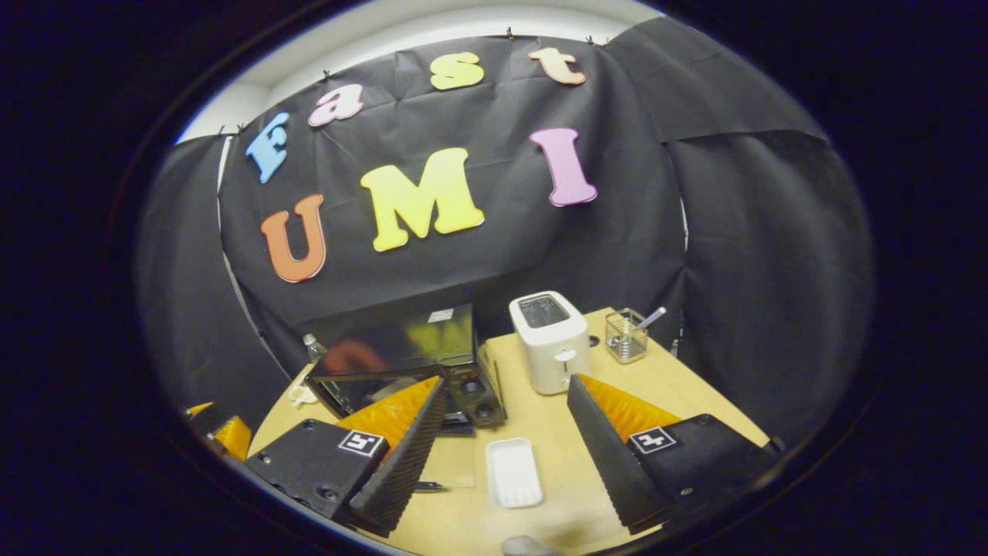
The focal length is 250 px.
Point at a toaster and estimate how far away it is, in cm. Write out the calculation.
Position in the image: (549, 339)
Endpoints: (523, 350), (588, 331)
Size in pixels = √((588 - 523)² + (350 - 331)²) = 68 px
Physical size ≈ 12.0 cm
Distance = focal length · physical size / size in pixels = 250 · 12.0 / 68 = 44.1 cm
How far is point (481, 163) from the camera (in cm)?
68.8
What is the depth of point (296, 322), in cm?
70.8
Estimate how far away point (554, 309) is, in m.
0.506
